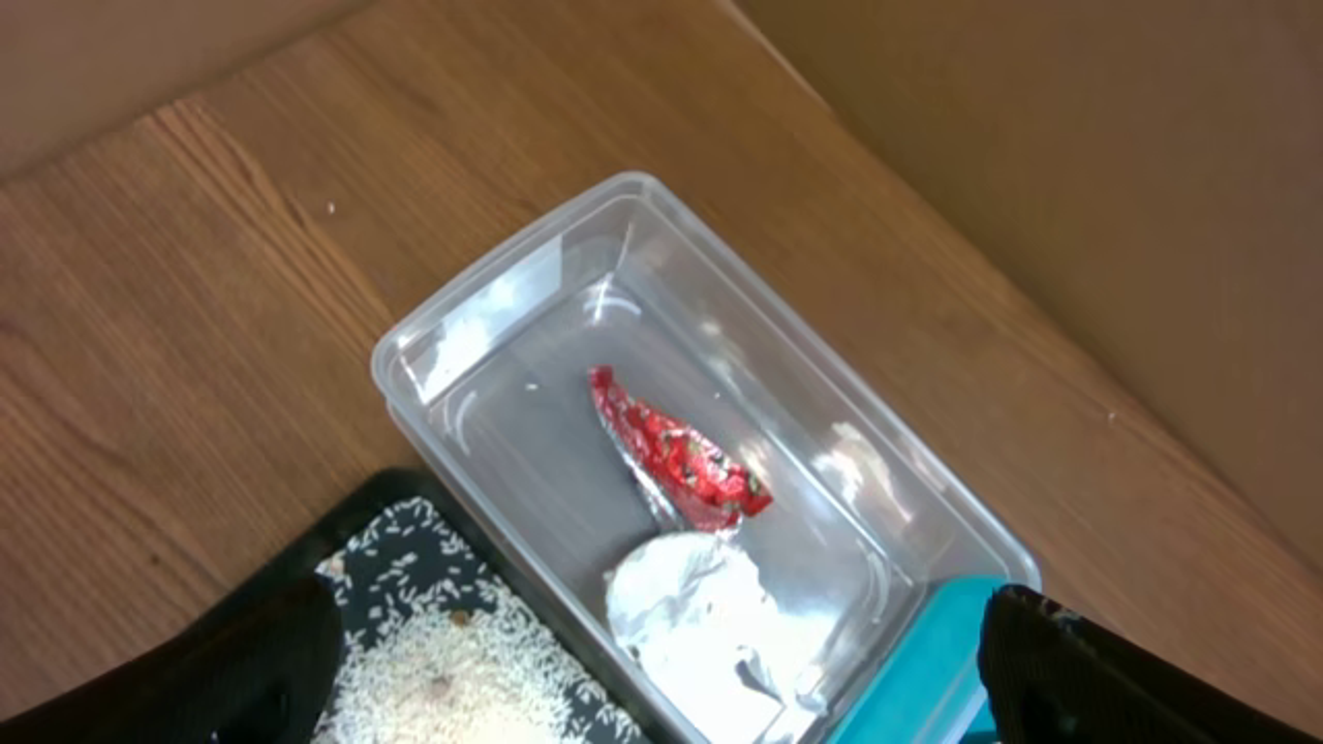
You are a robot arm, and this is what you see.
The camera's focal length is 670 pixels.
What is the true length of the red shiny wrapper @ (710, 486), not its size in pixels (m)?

0.111m.

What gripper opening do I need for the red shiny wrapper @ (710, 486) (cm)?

4.4cm.

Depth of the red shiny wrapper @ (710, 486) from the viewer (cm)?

40.2cm.

